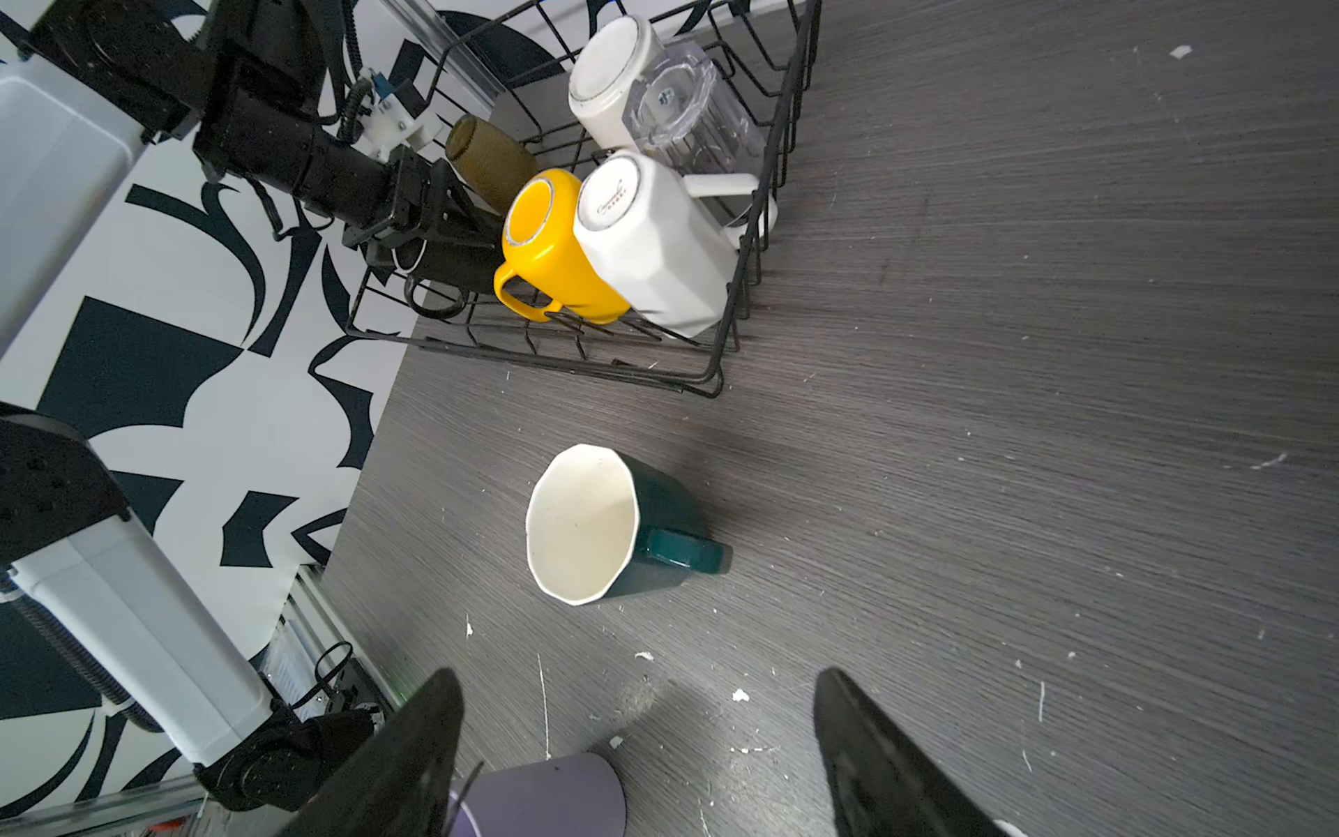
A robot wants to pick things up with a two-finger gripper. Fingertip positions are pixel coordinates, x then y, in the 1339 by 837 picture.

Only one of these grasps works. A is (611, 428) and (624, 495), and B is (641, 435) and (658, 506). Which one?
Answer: A

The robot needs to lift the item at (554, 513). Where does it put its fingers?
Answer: [[620, 620], [659, 456]]

